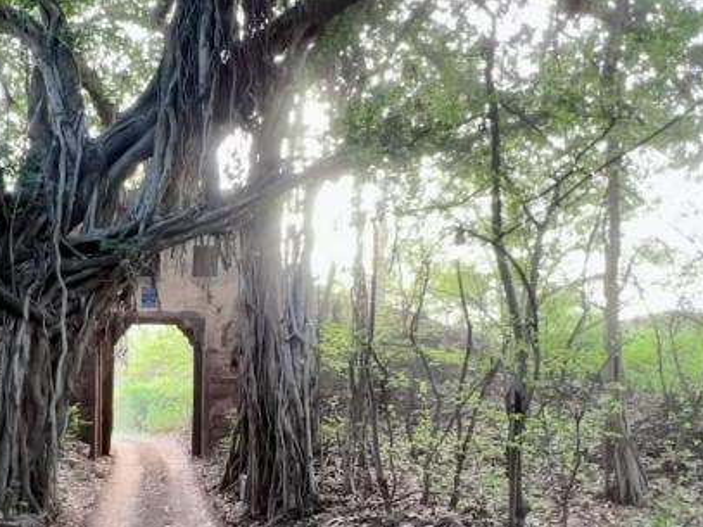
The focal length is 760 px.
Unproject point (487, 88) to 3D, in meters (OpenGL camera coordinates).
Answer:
(0.77, 1.06, -5.11)

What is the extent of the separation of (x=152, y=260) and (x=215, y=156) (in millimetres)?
1175

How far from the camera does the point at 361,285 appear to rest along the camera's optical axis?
712 cm

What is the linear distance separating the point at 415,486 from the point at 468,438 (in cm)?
167

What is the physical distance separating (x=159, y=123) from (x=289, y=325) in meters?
2.24

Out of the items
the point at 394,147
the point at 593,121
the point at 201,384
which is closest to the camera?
the point at 593,121

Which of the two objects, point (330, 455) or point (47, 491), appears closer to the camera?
point (47, 491)

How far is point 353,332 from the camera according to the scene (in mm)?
6892

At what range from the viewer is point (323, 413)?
8.35 metres

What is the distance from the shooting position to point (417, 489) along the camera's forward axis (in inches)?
276

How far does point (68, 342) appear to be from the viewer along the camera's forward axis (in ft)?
21.4

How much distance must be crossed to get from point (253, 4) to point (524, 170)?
2.71 m

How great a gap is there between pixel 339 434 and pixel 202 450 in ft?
17.8

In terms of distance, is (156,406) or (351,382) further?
(156,406)

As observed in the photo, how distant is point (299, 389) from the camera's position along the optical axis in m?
7.14

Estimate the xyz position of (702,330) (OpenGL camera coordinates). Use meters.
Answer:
(3.07, -0.65, -7.93)

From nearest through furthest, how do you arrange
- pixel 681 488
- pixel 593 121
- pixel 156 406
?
pixel 593 121
pixel 681 488
pixel 156 406

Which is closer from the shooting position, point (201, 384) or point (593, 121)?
point (593, 121)

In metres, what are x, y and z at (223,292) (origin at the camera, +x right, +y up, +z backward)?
(-2.18, -0.50, -12.79)

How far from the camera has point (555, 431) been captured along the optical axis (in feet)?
17.3

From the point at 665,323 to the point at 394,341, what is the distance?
2986 millimetres

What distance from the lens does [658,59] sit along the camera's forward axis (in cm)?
512

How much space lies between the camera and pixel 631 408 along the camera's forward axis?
9977 millimetres
